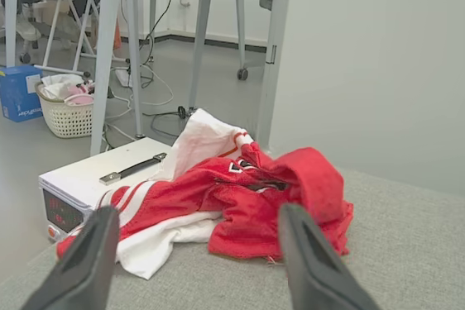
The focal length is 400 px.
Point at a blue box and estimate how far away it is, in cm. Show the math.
Position in the image: (18, 78)
Edge pixels: (18, 66), (19, 121)
Span in the image = √((19 - 18)² + (121 - 66)²) = 55 px
Real span ≈ 21.0 cm
Depth = focal length × real span / span in the image = 400 × 21.0 / 55 = 152.7 cm
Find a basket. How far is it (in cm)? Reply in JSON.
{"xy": [69, 119], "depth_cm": 143.1}
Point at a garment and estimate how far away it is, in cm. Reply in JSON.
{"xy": [217, 206], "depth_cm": 36.3}
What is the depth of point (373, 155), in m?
0.72
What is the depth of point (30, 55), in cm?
240.4
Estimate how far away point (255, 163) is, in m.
0.35
